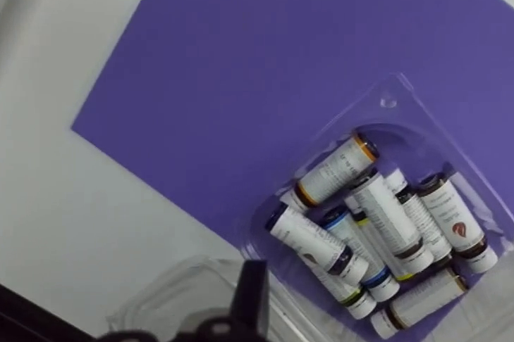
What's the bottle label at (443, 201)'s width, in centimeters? Approx. 2.4 centimeters
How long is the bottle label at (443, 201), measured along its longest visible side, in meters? Approx. 0.050 meters
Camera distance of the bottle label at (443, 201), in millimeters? Approx. 368 millimeters
